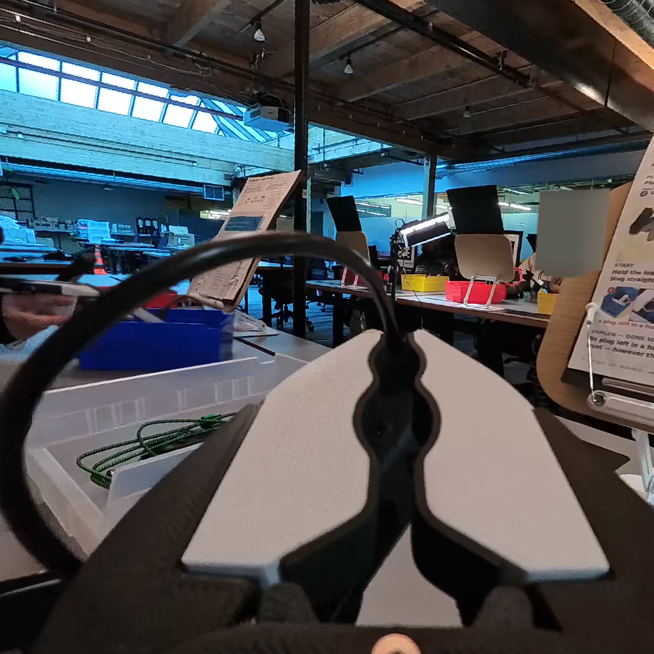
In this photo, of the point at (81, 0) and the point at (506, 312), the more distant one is the point at (81, 0).
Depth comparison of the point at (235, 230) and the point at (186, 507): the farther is the point at (235, 230).
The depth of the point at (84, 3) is 5.6 m.
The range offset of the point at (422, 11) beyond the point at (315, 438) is 4.5 m.
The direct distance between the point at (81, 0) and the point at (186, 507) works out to 6.9 m.
